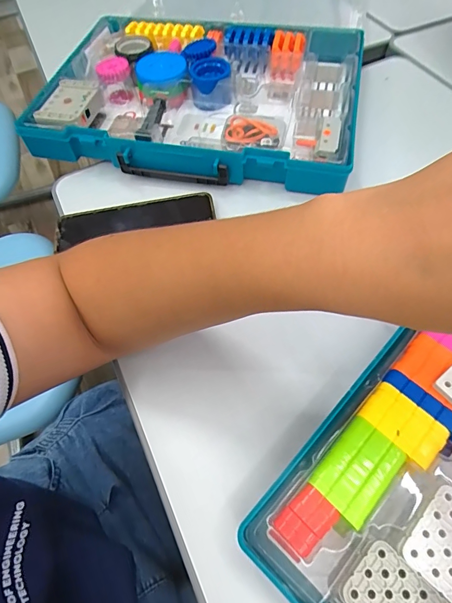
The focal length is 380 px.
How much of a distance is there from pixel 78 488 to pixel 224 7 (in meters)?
0.785

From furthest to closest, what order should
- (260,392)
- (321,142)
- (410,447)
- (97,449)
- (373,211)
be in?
(97,449) → (321,142) → (260,392) → (410,447) → (373,211)

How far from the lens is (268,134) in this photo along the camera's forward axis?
1.256 ft

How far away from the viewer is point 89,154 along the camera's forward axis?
16.83 inches

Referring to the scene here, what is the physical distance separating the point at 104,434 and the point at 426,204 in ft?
1.376

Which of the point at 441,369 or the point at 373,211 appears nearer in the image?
the point at 373,211

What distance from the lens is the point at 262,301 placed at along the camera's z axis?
0.184m

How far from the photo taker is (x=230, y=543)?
25.2cm

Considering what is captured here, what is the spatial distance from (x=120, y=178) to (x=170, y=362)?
9.12 inches

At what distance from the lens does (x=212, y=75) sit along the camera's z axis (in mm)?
434

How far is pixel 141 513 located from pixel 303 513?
235 millimetres

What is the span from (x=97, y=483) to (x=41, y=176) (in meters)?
1.246

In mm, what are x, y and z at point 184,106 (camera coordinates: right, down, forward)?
(-49, -233, 449)

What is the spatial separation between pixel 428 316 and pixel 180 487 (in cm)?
21.2

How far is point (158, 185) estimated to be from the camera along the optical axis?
0.417 m

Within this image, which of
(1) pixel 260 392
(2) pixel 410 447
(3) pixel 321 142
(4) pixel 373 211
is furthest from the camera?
(3) pixel 321 142

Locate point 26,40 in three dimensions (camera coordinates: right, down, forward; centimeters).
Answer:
(-82.8, -108.3, 156.4)

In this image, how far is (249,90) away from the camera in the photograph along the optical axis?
0.483 metres

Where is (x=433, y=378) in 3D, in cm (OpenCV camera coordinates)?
(13.9, 5.2, 25.2)

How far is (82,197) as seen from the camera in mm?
446

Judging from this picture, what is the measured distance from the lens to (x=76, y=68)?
1.476 ft

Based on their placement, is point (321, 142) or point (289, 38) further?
point (289, 38)
